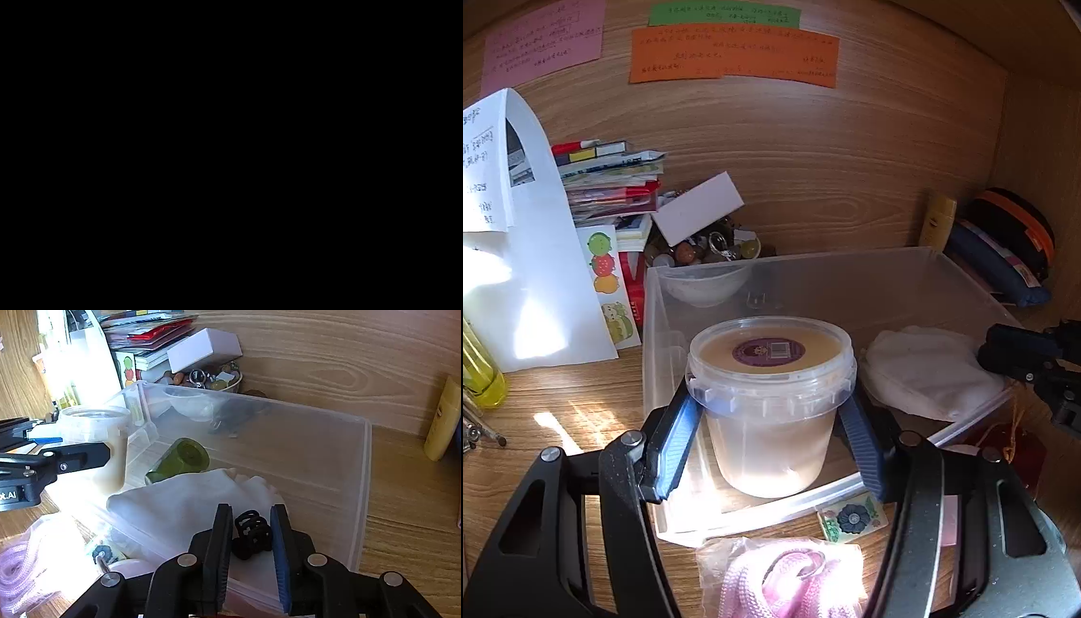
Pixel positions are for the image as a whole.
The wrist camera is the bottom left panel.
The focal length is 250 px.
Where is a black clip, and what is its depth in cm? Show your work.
Position in the image: (251, 533)
Edges: (251, 510), (251, 556)
Apparent size = 556 - 510 = 46 px
Real size ≈ 2.3 cm
Distance = focal length * real size / apparent size = 250 * 2.3 / 46 = 12.5 cm
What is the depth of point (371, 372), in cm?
27.6
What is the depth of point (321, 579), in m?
0.07
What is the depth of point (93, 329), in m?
0.24
